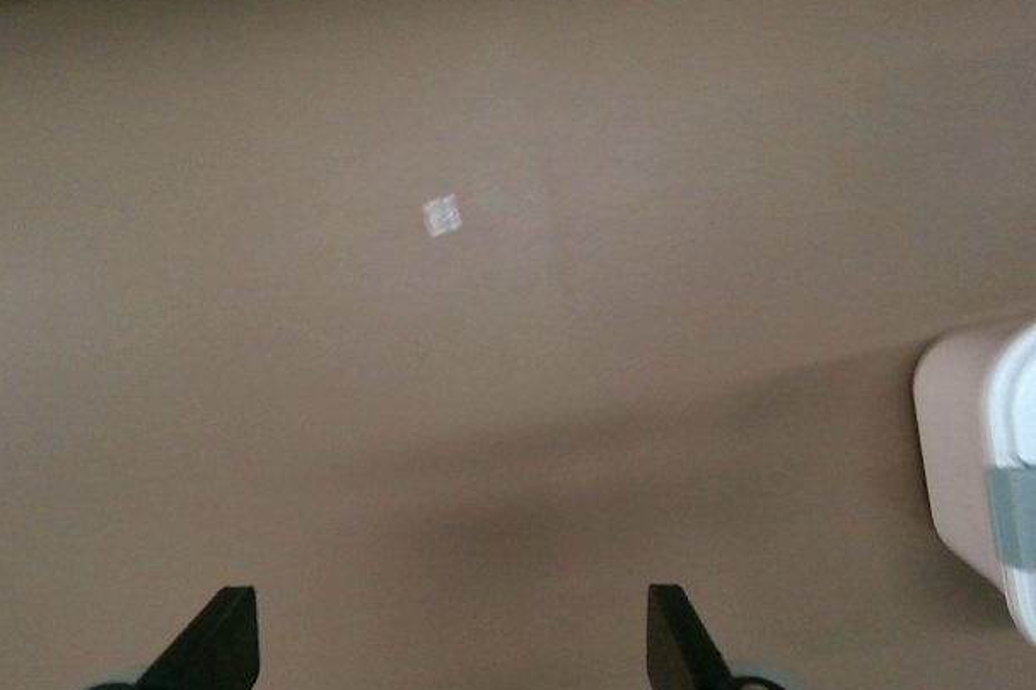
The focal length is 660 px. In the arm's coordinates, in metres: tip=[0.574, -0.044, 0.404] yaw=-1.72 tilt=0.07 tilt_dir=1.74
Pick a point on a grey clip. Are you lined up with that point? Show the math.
Grey clip: pixel (1011, 487)
Where the gripper would land: (516, 371)
Error right in the image ≈ 0.313 m
Error up in the image ≈ -0.058 m
Image right, in the arm's axes = (cos(yaw), sin(yaw)) = (cos(-1.72), sin(-1.72)) = (-0.149, -0.989)
Image up, in the arm's axes = (-sin(yaw), cos(yaw)) = (0.989, -0.149)
Move = error right × image right + error up × image up = 0.313 × (-0.149, -0.989) + (-0.058) × (0.989, -0.149) = (-0.104, -0.301) m
New position = tip + move = (0.574, -0.044) + (-0.104, -0.301) = (0.470, -0.345) m
Length of the move = √((-0.104)² + (-0.301)²) = 0.318 m
Lined up (within 0.02 m)? 0.318 ≥ 0.02, so no
